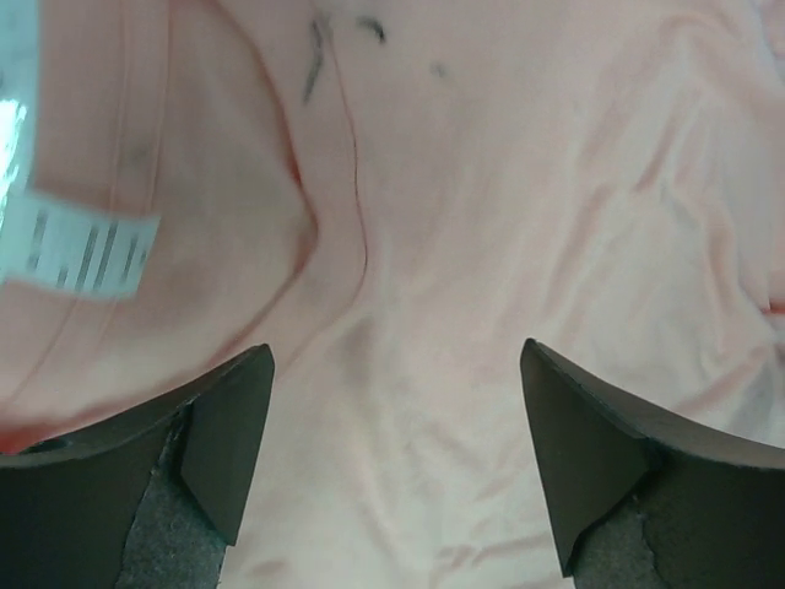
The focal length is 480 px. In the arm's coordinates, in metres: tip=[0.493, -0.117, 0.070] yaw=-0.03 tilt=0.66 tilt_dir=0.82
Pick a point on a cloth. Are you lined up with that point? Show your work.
Cloth: pixel (401, 189)
Where the gripper would land if lowered straight down: (340, 303)
Offset right in the picture ≈ 0.026 m
Offset up in the picture ≈ 0.042 m
Picture right, in the arm's axes = (cos(yaw), sin(yaw)) = (cos(-0.03), sin(-0.03)) = (1.000, -0.030)
Picture up, in the arm's axes = (-sin(yaw), cos(yaw)) = (0.030, 1.000)
Move = offset right × picture right + offset up × picture up = 0.026 × (1.000, -0.030) + 0.042 × (0.030, 1.000) = (0.027, 0.041) m
Target = tip + move = (0.493, -0.117) + (0.027, 0.041) = (0.520, -0.076) m
Distance to move = √(0.027² + 0.041²) = 0.049 m
Lined up (within 0.02 m)? 0.049 ≥ 0.02, so no
